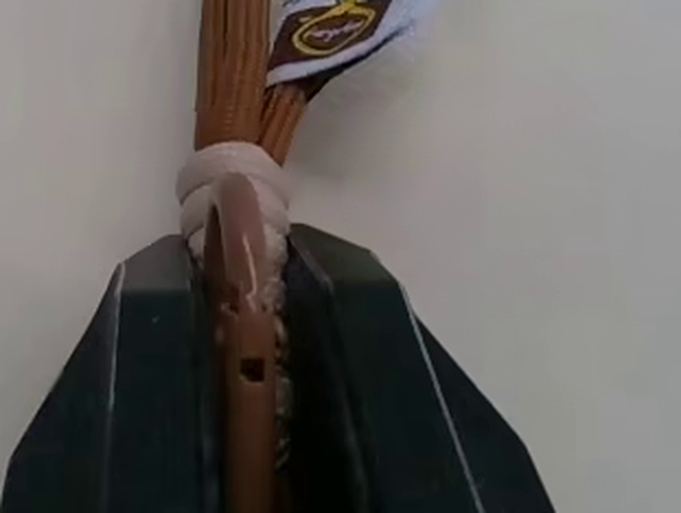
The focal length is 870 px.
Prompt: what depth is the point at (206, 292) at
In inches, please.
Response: Approx. 3.2 in.

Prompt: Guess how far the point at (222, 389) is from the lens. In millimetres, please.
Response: Approx. 77 mm.

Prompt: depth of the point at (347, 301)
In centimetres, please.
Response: Approx. 7.3 cm.

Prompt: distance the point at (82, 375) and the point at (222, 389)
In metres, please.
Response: Approx. 0.015 m.

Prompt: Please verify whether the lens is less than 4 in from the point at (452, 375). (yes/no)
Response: Yes.

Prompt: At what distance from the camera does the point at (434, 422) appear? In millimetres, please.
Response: Approx. 67 mm.

